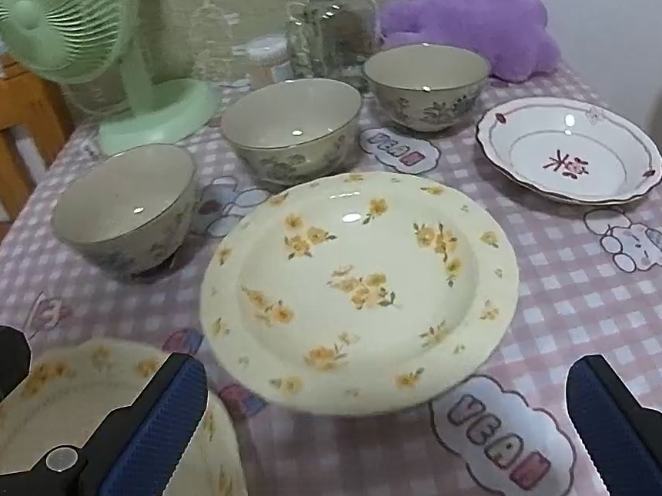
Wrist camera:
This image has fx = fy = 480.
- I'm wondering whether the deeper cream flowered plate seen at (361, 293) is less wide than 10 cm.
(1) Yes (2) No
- (2) No
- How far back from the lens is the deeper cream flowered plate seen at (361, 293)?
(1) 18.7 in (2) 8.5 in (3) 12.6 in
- (3) 12.6 in
